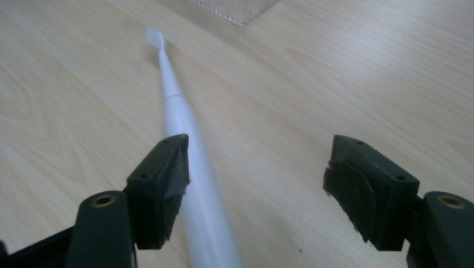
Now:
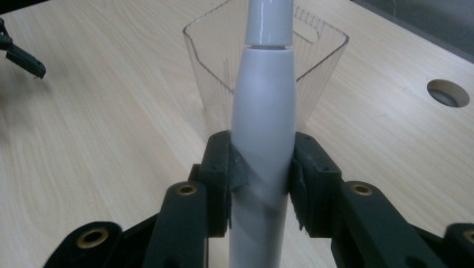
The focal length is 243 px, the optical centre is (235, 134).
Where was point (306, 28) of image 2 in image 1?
out of view
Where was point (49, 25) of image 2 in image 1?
out of view
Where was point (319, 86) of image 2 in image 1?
out of view
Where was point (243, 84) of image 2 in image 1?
moved
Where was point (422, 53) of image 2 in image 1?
out of view
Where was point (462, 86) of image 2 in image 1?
out of view
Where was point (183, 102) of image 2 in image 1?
out of view
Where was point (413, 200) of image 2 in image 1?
[406, 35]
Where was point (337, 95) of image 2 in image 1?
out of view
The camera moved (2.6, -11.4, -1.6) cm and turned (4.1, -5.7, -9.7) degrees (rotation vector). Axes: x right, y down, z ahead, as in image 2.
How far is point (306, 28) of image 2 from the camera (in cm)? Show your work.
Match in image 1: out of view, so can't triangulate
Estimated depth: about 21.3 cm
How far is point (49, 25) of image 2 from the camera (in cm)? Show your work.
Match in image 1: out of view, so can't triangulate
Estimated depth: about 38.8 cm
